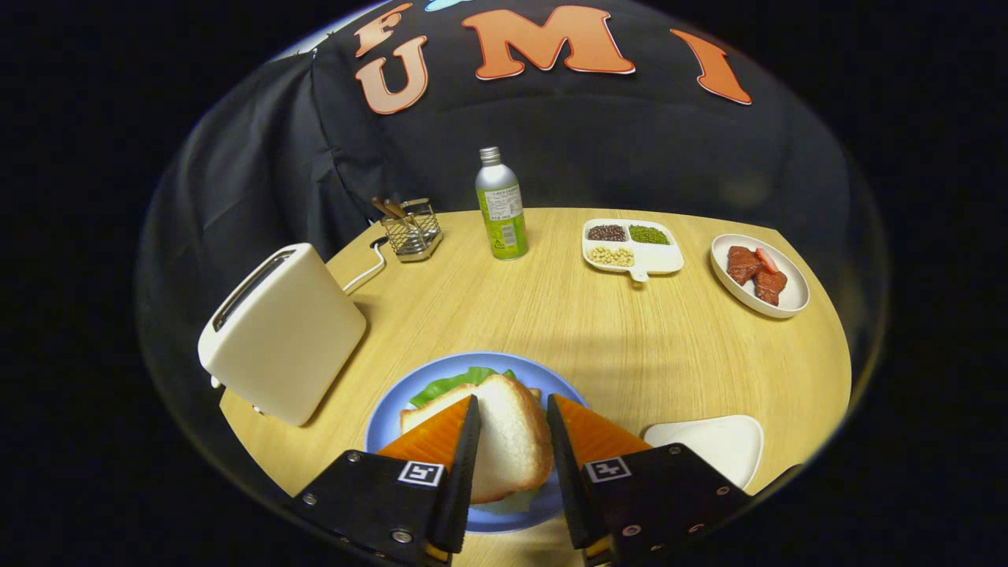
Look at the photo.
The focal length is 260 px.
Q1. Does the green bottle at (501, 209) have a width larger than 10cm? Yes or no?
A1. No

